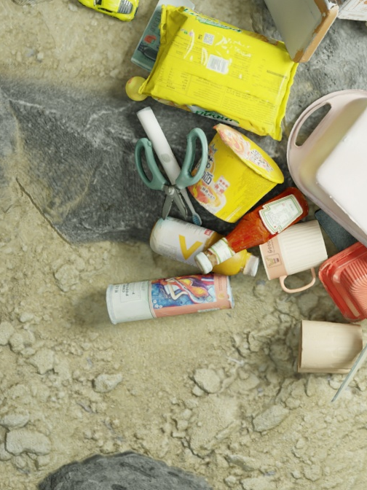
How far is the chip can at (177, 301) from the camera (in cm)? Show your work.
Edges: (106, 305), (231, 289)
Actual size parallel to the image plane ≈ 22.1 cm
Size in the image = √((231 − 106)² + (305 − 289)²) = 126 px
Focal length ≈ 670 px
Distance = focal length × actual size ÷ size in the image = 670 × 22.1 ÷ 126 = 117.5 cm
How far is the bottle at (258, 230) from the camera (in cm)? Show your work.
Edges: (197, 264), (304, 196)
Actual size parallel to the image plane ≈ 20.6 cm
Size in the image = √((304 − 197)² + (264 − 196)²) = 127 px
Distance = focal length × actual size ÷ size in the image = 670 × 20.6 ÷ 127 = 108.7 cm
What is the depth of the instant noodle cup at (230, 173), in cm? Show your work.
Edges: (214, 126), (282, 183)
Actual size parallel to the image plane ≈ 14.6 cm
Size in the image = √((282 − 214)² + (183 − 126)²) = 89 px
Distance = focal length × actual size ÷ size in the image = 670 × 14.6 ÷ 89 = 109.9 cm
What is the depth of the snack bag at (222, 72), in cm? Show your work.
Edges: (128, 80), (282, 123)
Actual size parallel to the image plane ≈ 25.8 cm
Size in the image = √((282 − 128)² + (123 − 80)²) = 160 px
Distance = focal length × actual size ÷ size in the image = 670 × 25.8 ÷ 160 = 108.0 cm
